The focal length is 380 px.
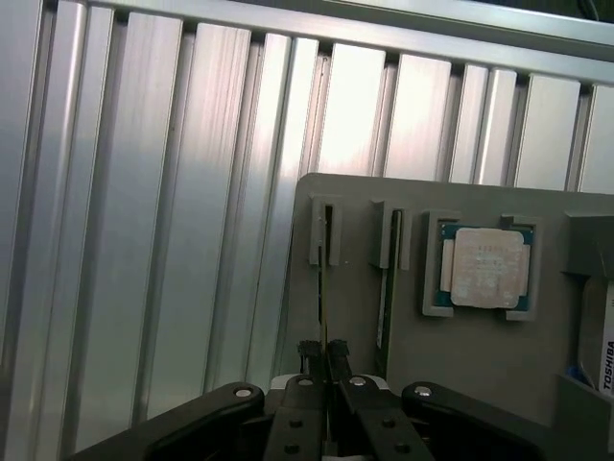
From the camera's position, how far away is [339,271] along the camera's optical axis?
0.216 metres

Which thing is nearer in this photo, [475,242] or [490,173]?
[475,242]

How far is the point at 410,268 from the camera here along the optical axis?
21.6 centimetres

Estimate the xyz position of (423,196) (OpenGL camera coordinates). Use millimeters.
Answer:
(68, 22, -217)

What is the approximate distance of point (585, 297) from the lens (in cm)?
21.2

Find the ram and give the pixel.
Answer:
[320,273]

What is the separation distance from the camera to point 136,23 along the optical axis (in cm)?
21.8

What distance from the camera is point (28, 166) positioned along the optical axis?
221 millimetres

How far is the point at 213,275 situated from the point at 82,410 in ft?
0.363

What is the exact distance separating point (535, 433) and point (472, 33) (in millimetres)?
224

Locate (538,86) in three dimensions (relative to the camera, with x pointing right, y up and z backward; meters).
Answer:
(0.141, 0.090, -0.226)

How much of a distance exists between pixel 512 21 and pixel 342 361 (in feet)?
0.738

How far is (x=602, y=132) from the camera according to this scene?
0.747ft

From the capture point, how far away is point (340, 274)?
0.216 meters

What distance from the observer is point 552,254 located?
0.220m

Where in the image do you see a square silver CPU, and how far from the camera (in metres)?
(484,267), 0.206 metres

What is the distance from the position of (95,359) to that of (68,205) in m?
0.092
